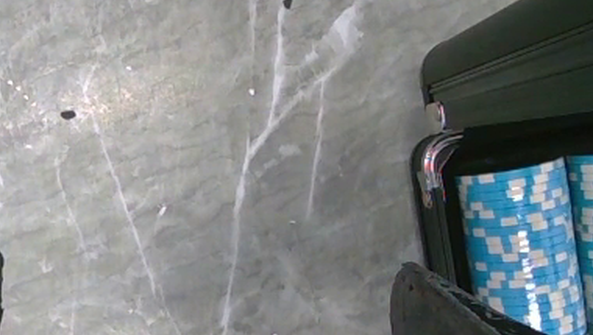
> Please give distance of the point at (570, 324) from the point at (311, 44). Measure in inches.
That's roughly 5.8 in.
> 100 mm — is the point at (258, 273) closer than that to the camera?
no
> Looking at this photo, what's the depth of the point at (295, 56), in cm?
28.6 cm from the camera.
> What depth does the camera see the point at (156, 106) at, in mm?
Estimated at 281 mm.
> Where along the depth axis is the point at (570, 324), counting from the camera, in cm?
Roughly 25.7 cm.
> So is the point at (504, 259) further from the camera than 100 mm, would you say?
yes
